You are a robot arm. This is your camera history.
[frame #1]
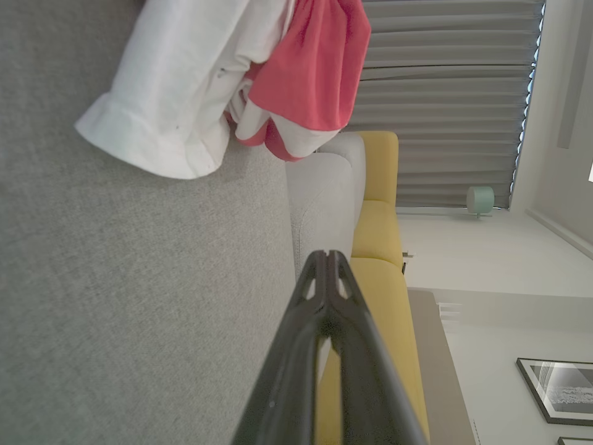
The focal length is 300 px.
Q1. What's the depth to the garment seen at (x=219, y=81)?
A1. Roughly 156 mm from the viewpoint.

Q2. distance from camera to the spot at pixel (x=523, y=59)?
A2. The spot at pixel (x=523, y=59) sits about 2896 mm away.

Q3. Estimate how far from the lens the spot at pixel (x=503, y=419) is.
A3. Roughly 1293 mm.

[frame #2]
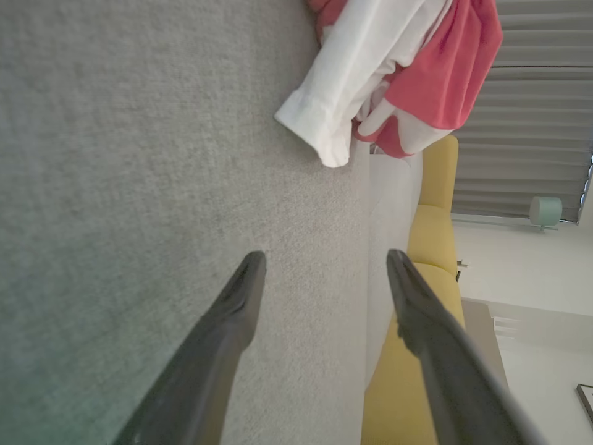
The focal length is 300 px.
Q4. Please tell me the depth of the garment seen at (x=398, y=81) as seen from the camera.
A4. It's about 172 mm away.

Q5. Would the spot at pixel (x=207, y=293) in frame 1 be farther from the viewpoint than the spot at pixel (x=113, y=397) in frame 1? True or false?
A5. True

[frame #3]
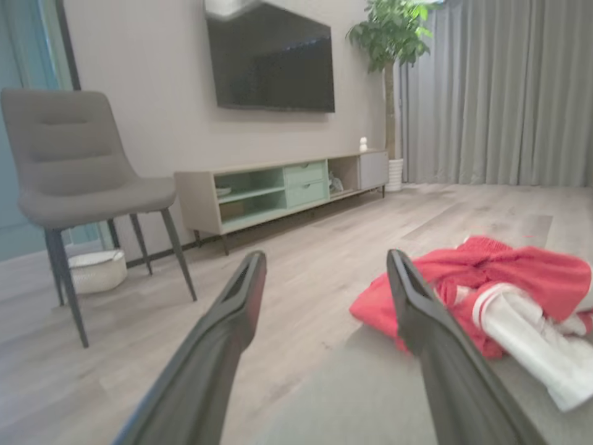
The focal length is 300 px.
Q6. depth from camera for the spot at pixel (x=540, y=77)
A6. Maybe 2777 mm.

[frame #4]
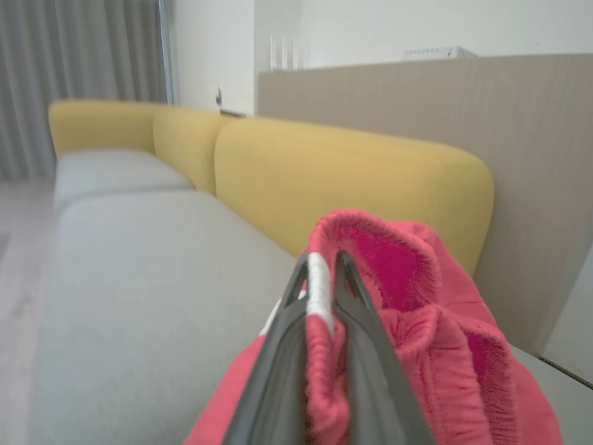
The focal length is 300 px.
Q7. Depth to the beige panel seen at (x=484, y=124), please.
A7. The depth is 724 mm.

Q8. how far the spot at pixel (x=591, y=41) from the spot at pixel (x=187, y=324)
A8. It's about 1169 mm.

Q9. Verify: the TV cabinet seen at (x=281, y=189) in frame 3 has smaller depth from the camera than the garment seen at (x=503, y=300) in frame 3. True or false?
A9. False

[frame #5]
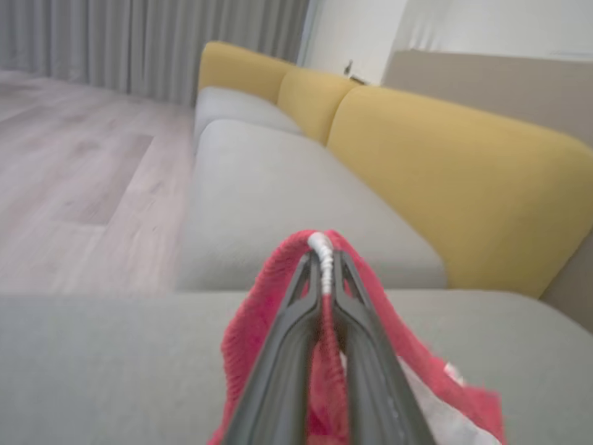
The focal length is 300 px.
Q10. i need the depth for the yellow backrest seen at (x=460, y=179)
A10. Roughly 745 mm.

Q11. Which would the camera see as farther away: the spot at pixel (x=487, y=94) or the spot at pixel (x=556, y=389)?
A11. The spot at pixel (x=487, y=94) is the more distant one.

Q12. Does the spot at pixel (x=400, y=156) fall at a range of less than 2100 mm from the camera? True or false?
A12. True

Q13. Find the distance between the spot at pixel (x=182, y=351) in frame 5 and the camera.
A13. Roughly 270 mm.

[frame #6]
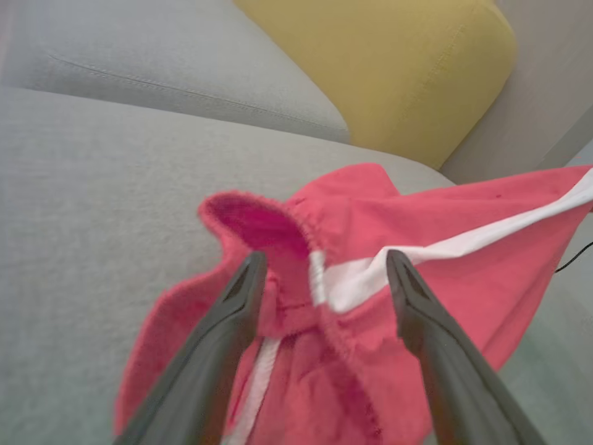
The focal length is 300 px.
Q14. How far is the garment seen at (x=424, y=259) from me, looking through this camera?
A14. Roughly 181 mm.

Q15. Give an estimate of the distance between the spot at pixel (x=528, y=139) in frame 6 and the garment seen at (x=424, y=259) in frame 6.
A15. Roughly 764 mm.

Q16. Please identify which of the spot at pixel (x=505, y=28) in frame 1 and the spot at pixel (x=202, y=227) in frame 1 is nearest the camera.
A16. That's the spot at pixel (x=202, y=227) in frame 1.

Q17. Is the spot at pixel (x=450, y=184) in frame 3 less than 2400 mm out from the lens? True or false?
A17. False

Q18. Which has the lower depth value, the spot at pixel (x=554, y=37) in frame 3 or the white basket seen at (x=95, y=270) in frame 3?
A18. The white basket seen at (x=95, y=270) in frame 3 sits closer.

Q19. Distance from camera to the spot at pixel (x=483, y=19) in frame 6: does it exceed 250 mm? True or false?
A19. True

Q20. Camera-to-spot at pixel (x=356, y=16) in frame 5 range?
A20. Looks like 2100 mm.

